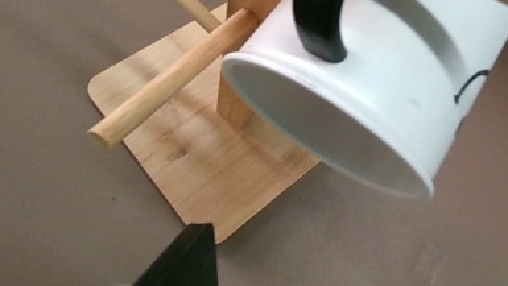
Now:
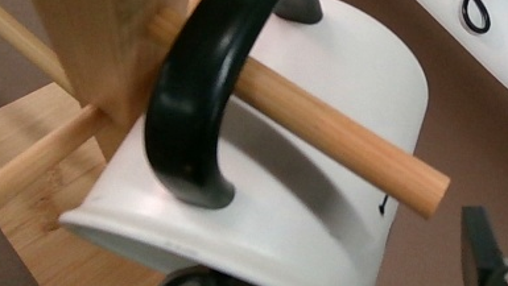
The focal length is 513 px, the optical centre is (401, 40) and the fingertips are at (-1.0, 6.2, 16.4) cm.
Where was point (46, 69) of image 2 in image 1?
[187, 7]
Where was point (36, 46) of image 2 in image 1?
out of view
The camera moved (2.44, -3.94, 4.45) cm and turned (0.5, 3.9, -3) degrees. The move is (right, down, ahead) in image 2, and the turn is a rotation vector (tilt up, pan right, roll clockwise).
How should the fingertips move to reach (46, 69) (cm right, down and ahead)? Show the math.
Same point in image 1: (187, 7)
Lens distortion: small
With the camera's turn undone = (187, 7) rotated by (-0.5, -3.9, 3) degrees = (147, -2)
Disparity in x = 147 − 46 = 101 px
Pixels from centre = 147 − 401 = -254 px
Depth = (focal length × move right − pixels from centre × move ahead) / disparity = (513 × 2.44 − (-254) × 4.45) / 101 = (1251.72 − (-1130.3)) / 101 = 2382.02 / 101 = 23.6 cm
Right of the camera ≈ -16.5 cm
Down from the camera ≈ 1.4 cm
From the fingertips = (right, down, depth) − fingertips = (-16.5, 1.4, 23.6) − (-1.0, 6.2, 16.4) = (-15.5, -4.8, 7.2) cm
If I closed now, would that point be between the fingertips? no
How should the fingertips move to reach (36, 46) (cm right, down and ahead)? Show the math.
Same point in image 1: out of view, so can't triangulate
Estimated depth ≈ 23.8 cm
Right of the camera ≈ -17.2 cm
Down from the camera ≈ 0.3 cm
From the fingertips = (right, down, depth) − fingertips = (-17.2, 0.3, 23.8) − (-1.0, 6.2, 16.4) = (-16.2, -5.9, 7.4) cm
If I closed now, would that point be between the fingertips? no
